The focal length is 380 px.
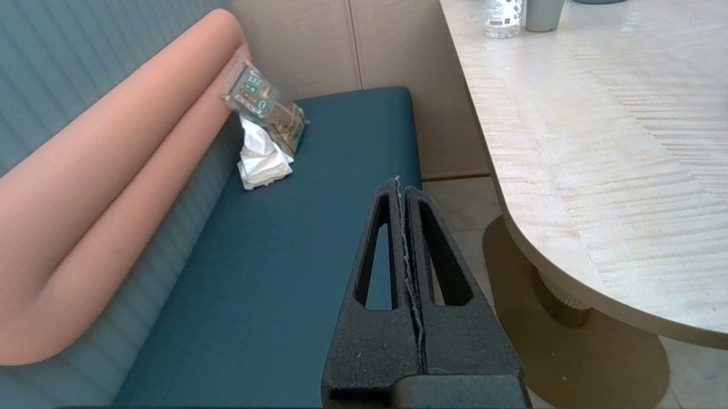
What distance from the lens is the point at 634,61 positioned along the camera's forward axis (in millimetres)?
596

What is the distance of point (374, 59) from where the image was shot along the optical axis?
1412mm

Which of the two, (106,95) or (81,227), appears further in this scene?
(106,95)

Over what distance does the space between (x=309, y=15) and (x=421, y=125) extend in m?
0.603

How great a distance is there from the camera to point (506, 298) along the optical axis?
1.160m

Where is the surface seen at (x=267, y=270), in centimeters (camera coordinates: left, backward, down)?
(20.0, -78.7, 13.8)

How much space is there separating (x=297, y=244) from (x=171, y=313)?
28.3 centimetres

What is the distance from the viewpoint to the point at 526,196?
0.390 meters

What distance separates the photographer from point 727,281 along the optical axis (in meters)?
0.287

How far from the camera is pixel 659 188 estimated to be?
374mm

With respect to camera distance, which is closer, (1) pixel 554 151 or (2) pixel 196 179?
(1) pixel 554 151

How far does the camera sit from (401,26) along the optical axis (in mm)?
1330

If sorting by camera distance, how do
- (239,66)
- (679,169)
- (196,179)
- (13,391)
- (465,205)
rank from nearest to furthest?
(679,169), (13,391), (196,179), (239,66), (465,205)

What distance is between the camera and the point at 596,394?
915mm

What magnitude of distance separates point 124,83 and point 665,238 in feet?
2.781

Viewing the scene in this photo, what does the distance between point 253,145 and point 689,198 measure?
0.928 m

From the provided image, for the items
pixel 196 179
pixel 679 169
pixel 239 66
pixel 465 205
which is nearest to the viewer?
pixel 679 169

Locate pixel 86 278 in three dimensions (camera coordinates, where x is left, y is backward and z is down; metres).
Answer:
(0.411, -0.554, 0.110)

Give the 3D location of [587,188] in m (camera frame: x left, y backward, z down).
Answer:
(-0.232, -0.388, -0.017)

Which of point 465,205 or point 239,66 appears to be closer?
point 239,66

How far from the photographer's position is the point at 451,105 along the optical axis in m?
1.514

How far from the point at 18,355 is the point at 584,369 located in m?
1.151

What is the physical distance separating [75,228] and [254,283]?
321mm
